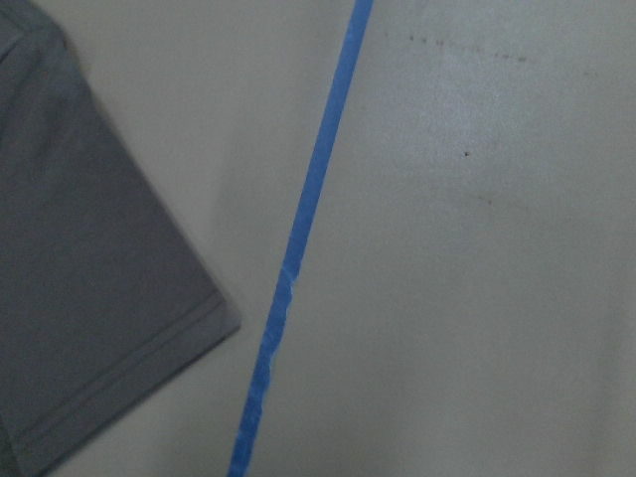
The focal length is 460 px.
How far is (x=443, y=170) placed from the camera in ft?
0.819

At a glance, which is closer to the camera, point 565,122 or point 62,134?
point 565,122

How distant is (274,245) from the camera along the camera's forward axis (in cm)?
25.2

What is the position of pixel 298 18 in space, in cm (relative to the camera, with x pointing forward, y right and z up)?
(26.7, -1.2, 12.7)

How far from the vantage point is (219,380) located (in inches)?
9.66

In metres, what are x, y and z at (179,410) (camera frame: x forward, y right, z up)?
(0.245, -0.075, -0.093)

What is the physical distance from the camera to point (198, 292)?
0.252 meters

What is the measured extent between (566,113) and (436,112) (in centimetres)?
6.9

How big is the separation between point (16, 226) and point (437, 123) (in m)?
0.247

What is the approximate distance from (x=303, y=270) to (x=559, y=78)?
0.175 meters

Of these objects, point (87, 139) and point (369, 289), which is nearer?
point (369, 289)

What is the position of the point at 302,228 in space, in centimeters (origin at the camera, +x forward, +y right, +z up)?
(25.2, -0.9, 0.5)

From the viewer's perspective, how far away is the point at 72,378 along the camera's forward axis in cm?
25.2

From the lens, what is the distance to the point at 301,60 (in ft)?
0.866

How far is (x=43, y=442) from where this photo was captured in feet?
0.814

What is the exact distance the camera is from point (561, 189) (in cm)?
24.3

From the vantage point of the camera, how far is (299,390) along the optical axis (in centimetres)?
24.1

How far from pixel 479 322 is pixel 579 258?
0.203 ft

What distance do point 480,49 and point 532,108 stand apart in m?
0.044

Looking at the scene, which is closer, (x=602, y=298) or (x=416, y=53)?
(x=602, y=298)

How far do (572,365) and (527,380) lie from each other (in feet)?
0.079
